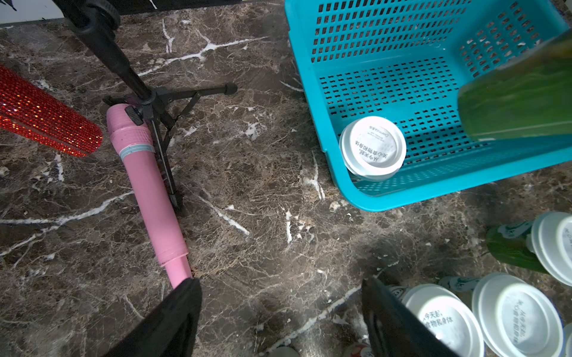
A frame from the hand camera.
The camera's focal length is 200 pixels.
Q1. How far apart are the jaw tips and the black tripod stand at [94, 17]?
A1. Around 21.5cm.

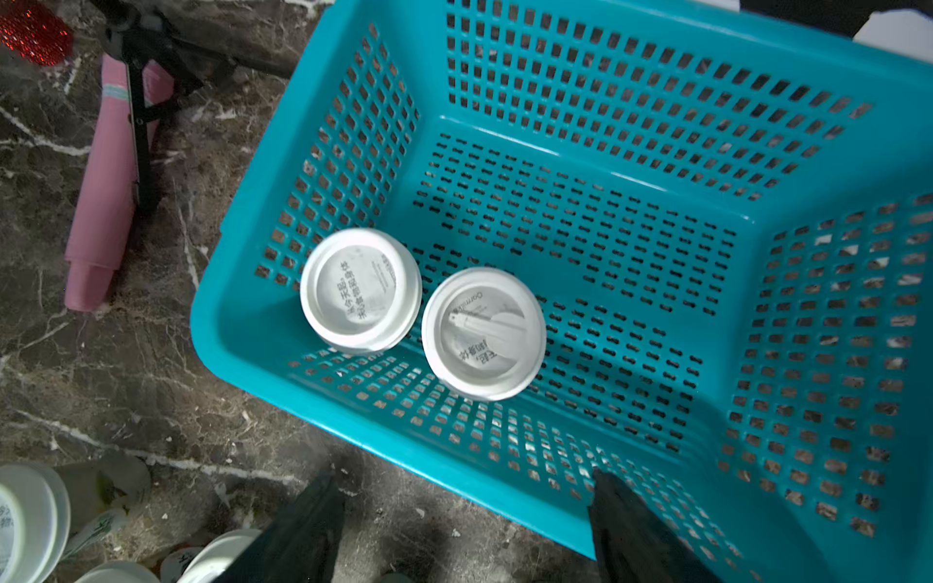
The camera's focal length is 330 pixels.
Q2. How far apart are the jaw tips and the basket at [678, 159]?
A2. Around 26.2cm.

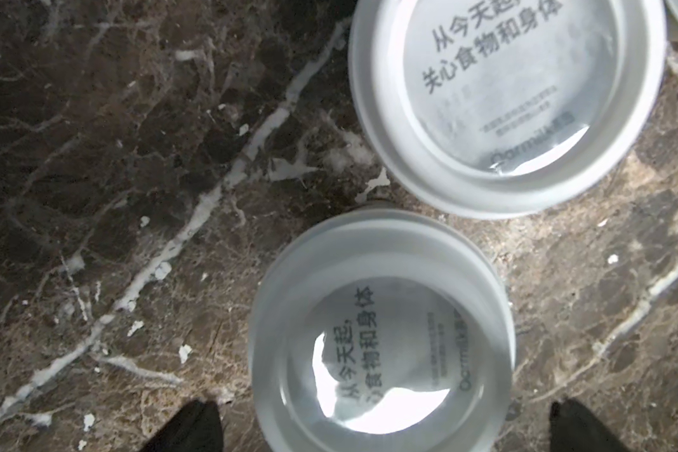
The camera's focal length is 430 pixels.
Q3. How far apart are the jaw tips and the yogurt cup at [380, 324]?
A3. Around 2.1cm.

